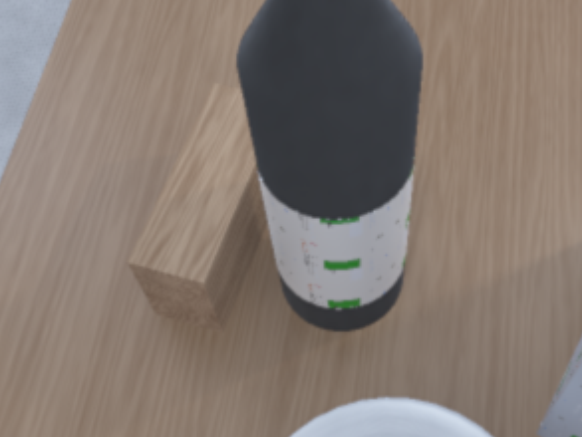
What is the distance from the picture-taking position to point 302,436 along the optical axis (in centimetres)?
52.6

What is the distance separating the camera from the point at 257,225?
23.75 inches

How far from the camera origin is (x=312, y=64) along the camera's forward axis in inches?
14.34

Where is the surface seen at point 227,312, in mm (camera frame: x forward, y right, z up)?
(586, -43, -65)

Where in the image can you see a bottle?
(332, 122)

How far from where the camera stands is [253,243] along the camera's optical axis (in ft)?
1.99

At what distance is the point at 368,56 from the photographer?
0.36 m

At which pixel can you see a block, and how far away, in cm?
(205,219), 54.2 cm

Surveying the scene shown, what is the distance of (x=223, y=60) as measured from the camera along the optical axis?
709 millimetres

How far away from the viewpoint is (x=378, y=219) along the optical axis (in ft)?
1.50

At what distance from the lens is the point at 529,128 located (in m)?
0.66
